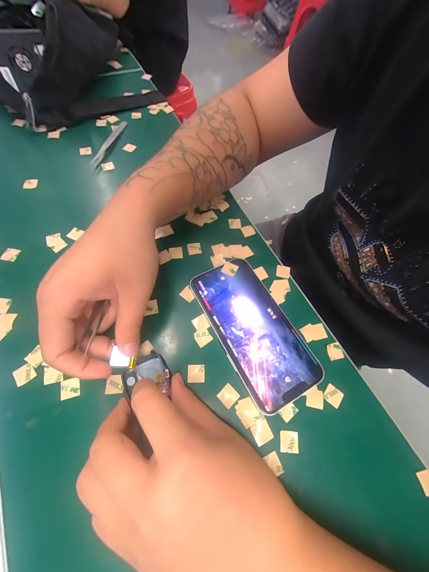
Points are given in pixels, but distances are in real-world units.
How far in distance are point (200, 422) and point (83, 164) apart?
1.175 ft

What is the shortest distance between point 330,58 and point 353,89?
0.037m

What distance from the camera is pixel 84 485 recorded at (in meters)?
0.126

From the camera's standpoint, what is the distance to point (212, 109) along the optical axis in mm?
251

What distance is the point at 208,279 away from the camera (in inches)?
9.29

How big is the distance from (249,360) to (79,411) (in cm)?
15.0

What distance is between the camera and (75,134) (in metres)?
0.340

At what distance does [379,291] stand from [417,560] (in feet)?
0.631

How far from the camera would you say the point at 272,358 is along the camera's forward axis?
0.203 m

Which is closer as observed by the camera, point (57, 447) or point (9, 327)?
point (57, 447)

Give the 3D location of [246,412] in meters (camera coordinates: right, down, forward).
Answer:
(0.027, 0.108, 0.190)

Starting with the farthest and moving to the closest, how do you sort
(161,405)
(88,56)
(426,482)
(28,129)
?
(88,56) > (28,129) > (426,482) > (161,405)

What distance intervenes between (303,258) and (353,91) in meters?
0.189

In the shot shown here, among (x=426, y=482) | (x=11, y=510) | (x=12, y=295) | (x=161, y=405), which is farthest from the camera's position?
(x=12, y=295)

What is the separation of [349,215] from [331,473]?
23.8 centimetres

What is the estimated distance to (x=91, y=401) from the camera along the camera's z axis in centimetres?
18.8

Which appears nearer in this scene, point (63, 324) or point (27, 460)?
point (63, 324)

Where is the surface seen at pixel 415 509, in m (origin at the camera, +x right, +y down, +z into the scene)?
(0.154, 0.171, 0.170)

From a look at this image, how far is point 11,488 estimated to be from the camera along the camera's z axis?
6.31 inches

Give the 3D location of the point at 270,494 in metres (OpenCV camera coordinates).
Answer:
(0.032, 0.120, 0.128)

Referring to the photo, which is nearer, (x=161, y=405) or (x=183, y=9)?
(x=161, y=405)

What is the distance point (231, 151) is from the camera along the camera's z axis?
0.251 m

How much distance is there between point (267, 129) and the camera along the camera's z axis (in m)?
0.279
